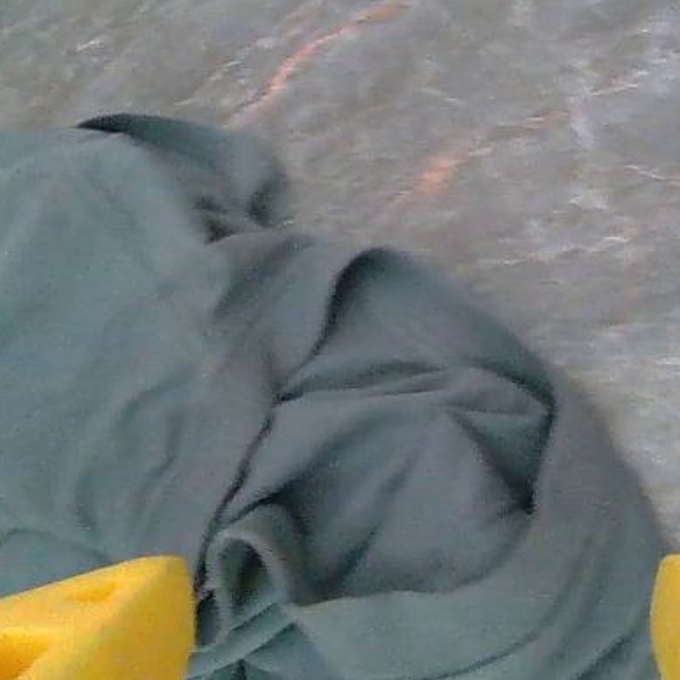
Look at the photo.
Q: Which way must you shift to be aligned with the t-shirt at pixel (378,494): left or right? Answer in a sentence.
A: In this image, the t-shirt at pixel (378,494) sits on the gripper's left.
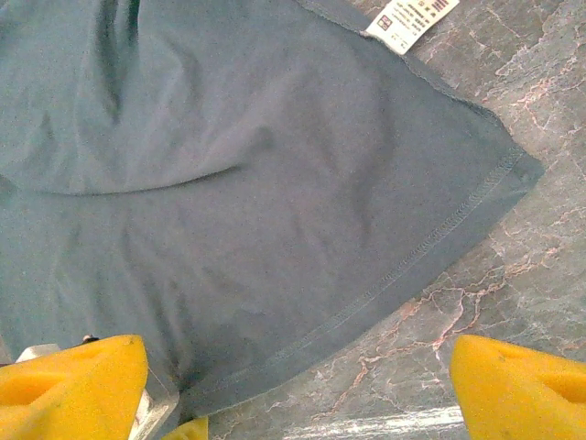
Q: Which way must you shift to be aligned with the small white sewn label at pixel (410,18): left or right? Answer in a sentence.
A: In this image, the small white sewn label at pixel (410,18) sits on the gripper's right.
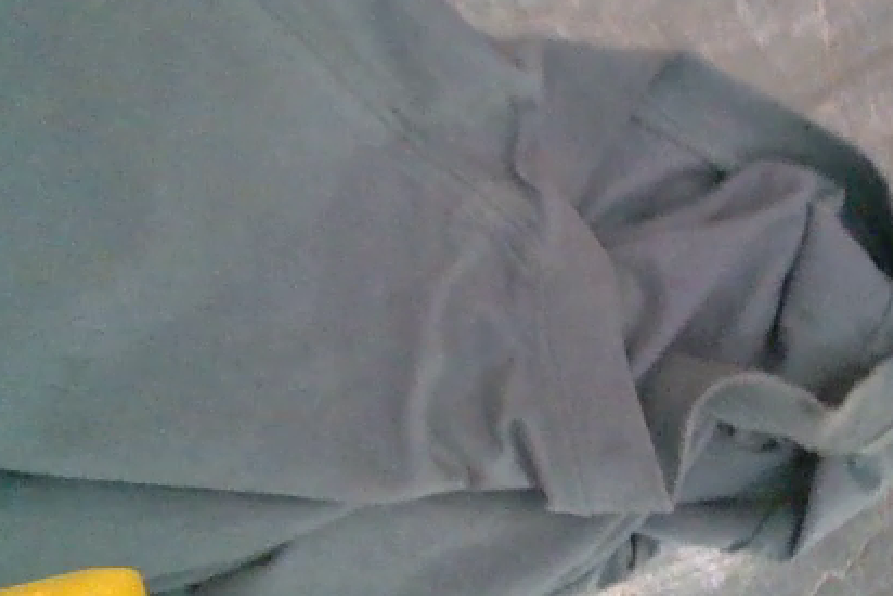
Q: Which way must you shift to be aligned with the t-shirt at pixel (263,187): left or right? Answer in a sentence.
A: In this image, the t-shirt at pixel (263,187) sits on the gripper's left.
